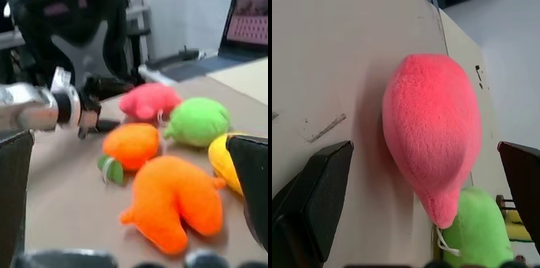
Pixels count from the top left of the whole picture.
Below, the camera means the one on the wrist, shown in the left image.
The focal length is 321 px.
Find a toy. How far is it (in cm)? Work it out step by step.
Pixel: (148, 101)
Endpoints: (133, 118), (166, 85)
Apparent span = sqrt((166 - 133)^2 + (118 - 85)^2) = 47 px
Physical span ≈ 8.2 cm
Distance from the camera = focal length * physical span / apparent span = 321 * 8.2 / 47 = 56.0 cm
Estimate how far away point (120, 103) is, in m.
0.54
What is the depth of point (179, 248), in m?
0.28
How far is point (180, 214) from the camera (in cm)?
30.7
